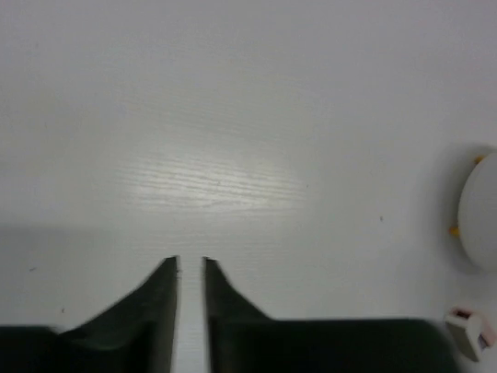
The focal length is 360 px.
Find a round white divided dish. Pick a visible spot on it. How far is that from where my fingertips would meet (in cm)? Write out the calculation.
Where the fingertips would meet: pixel (189, 266), depth: about 14.9 cm
Round white divided dish: pixel (477, 207), depth: about 35.6 cm
Forward = object depth - fingertip depth = 35.6 - 14.9 = 20.7 cm
Right of the fingertips: about 27.7 cm
Down from the fingertips: about -3.2 cm
Total distance = sqrt(forward^2 + right^2 + down^2) = sqrt(20.7^2 + 27.7^2 + (-3.2)^2) = 34.7 cm
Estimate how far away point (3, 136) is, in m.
0.255
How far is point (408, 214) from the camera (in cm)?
38.3
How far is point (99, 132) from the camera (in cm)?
27.5
